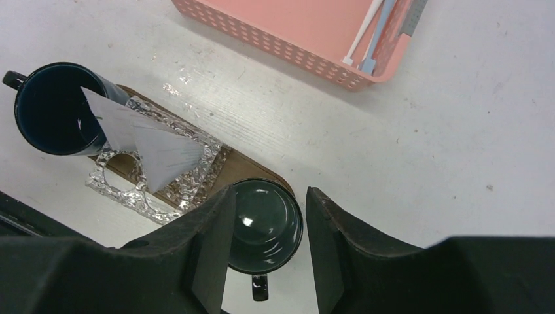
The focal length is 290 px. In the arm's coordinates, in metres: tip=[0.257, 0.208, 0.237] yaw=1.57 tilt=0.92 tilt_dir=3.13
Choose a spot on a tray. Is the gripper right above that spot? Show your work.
Tray: pixel (241, 168)
Going straight down, the gripper lands at: (268, 181)
Gap right in the image ≈ -0.034 m
Gap up in the image ≈ 0.013 m
Image right, in the arm's axes = (cos(yaw), sin(yaw)) = (cos(1.57), sin(1.57)) = (0.001, 1.000)
Image up, in the arm's axes = (-sin(yaw), cos(yaw)) = (-1.000, 0.001)
Move = gap right × image right + gap up × image up = -0.034 × (0.001, 1.000) + 0.013 × (-1.000, 0.001) = (-0.013, -0.034) m
New position = tip + move = (0.257, 0.208) + (-0.013, -0.034) = (0.244, 0.174) m
Distance to move = √((-0.013)² + (-0.034)²) = 0.036 m
Lined up (within 0.02 m)? 0.036 ≥ 0.02, so no
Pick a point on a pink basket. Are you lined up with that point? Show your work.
Pink basket: pixel (303, 31)
Going straight down, the gripper lands at: (268, 181)
Gap right in the image ≈ 0.047 m
Gap up in the image ≈ 0.202 m
Image right, in the arm's axes = (cos(yaw), sin(yaw)) = (cos(1.57), sin(1.57)) = (0.001, 1.000)
Image up, in the arm's axes = (-sin(yaw), cos(yaw)) = (-1.000, 0.001)
Move = gap right × image right + gap up × image up = 0.047 × (0.001, 1.000) + 0.202 × (-1.000, 0.001) = (-0.202, 0.047) m
New position = tip + move = (0.257, 0.208) + (-0.202, 0.047) = (0.055, 0.255) m
Distance to move = √((-0.202)² + 0.047²) = 0.207 m
Lined up (within 0.02 m)? 0.207 ≥ 0.02, so no
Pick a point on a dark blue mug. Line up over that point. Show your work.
Dark blue mug: pixel (58, 125)
Going straight down, the gripper lands at: (268, 181)
Gap right in the image ≈ -0.231 m
Gap up in the image ≈ 0.058 m
Image right, in the arm's axes = (cos(yaw), sin(yaw)) = (cos(1.57), sin(1.57)) = (0.001, 1.000)
Image up, in the arm's axes = (-sin(yaw), cos(yaw)) = (-1.000, 0.001)
Move = gap right × image right + gap up × image up = -0.231 × (0.001, 1.000) + 0.058 × (-1.000, 0.001) = (-0.058, -0.231) m
New position = tip + move = (0.257, 0.208) + (-0.058, -0.231) = (0.199, -0.023) m
Distance to move = √((-0.058)² + (-0.231)²) = 0.238 m
Lined up to begin with (within 0.02 m)? 0.238 ≥ 0.02, so no
